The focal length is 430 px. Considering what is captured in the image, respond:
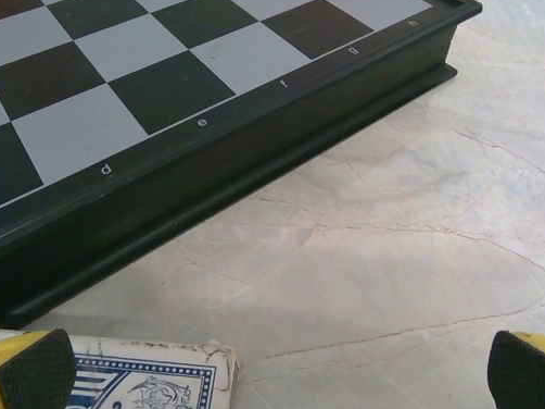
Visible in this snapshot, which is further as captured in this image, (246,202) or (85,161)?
(246,202)

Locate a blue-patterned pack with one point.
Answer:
(153, 400)

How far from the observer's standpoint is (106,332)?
0.16 metres

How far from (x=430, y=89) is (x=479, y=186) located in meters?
0.07

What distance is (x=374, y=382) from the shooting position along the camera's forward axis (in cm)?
14.6

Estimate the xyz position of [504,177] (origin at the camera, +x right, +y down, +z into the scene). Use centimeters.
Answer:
(11.0, -1.3, 19.9)

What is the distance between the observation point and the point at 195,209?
18.1cm

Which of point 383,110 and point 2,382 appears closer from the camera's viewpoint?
point 2,382

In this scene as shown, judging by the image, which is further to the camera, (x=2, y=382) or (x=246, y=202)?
(x=246, y=202)

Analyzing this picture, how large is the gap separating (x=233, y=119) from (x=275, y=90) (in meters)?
0.02

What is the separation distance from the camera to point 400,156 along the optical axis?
20.8cm

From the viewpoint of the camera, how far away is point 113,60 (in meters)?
0.19

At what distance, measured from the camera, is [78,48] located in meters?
0.20

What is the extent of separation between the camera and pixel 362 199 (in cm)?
19.2

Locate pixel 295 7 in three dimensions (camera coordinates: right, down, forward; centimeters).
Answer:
(1.2, -10.1, 21.6)

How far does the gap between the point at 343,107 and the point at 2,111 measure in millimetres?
147

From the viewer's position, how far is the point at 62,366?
0.09 m

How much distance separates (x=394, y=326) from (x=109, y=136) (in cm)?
12.8
